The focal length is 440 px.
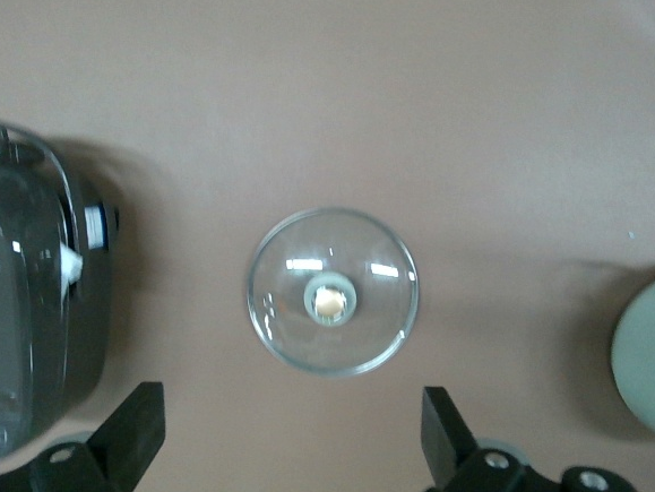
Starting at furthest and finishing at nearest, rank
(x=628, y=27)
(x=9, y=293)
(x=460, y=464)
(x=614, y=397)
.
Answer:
(x=614, y=397) → (x=628, y=27) → (x=9, y=293) → (x=460, y=464)

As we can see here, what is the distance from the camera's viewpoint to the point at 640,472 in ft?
2.101

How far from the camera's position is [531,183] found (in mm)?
598

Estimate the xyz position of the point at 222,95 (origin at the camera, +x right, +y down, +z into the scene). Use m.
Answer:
(-0.144, -0.206, 0.597)

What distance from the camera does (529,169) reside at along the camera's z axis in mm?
596

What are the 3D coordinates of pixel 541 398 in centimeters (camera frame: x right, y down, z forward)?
(30.8, 22.0, 63.2)

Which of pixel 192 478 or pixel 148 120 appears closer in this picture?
pixel 148 120

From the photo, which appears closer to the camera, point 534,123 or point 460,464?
point 460,464

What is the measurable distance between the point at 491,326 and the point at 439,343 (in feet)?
0.252

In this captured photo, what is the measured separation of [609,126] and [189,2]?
1.929ft

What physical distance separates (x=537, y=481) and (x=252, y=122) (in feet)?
1.852

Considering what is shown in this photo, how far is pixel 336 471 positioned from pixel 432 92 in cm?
56.4

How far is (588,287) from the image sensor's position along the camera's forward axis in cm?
61.2

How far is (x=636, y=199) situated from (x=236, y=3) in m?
0.602

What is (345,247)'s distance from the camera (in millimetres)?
616

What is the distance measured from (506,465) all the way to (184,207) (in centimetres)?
57.8

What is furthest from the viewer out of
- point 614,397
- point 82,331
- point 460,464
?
point 614,397

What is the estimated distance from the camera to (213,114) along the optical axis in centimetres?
60.0

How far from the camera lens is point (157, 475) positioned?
2.194ft

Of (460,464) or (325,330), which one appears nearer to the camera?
(460,464)

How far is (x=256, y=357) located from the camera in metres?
0.640

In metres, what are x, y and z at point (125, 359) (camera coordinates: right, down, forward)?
(-0.302, 0.169, 0.647)

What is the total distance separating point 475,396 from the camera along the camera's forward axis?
2.084ft
